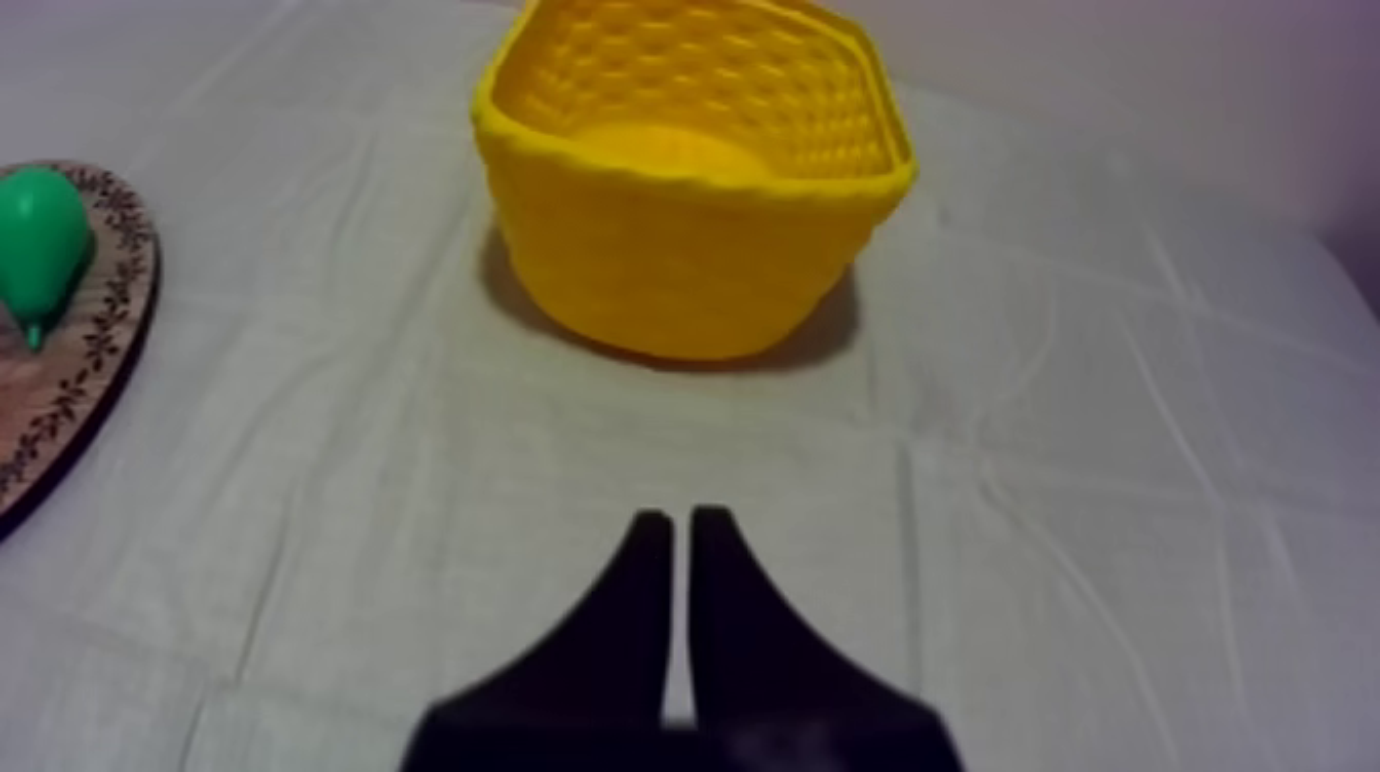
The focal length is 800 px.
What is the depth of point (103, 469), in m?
0.247
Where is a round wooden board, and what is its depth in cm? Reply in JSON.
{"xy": [60, 382], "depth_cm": 25.9}
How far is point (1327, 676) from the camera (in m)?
0.285
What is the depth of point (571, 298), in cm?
31.7
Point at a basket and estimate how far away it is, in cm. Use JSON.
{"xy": [693, 132], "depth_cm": 44.4}
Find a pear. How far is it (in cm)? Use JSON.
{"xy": [46, 230], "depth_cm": 26.6}
